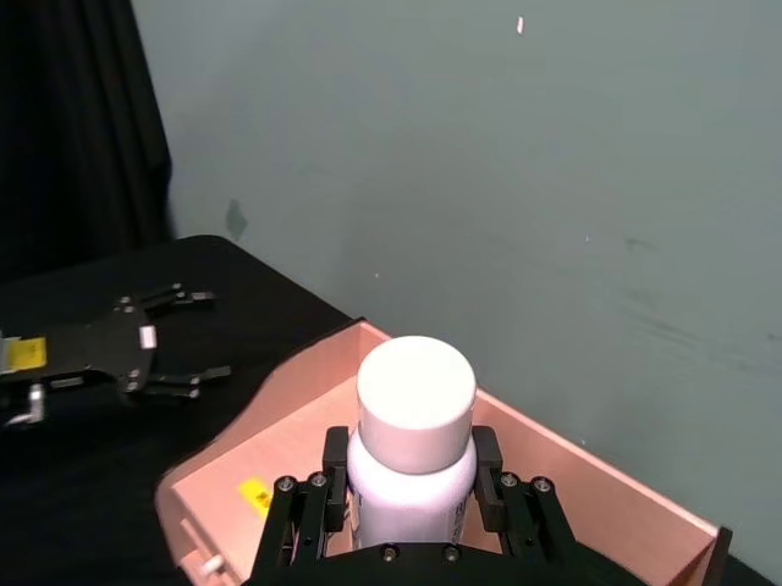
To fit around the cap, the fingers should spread 30 millimetres.
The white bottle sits 126 millimetres from the camera.
